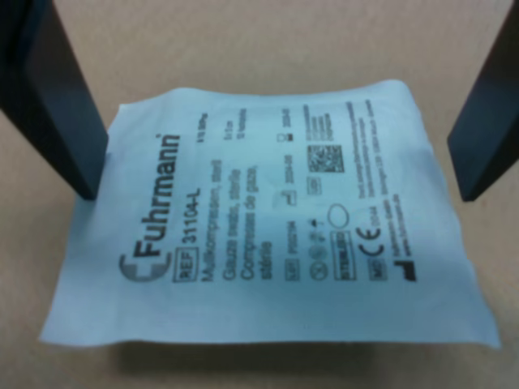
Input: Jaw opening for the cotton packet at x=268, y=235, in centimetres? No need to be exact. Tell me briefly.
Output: 8cm, roughly.
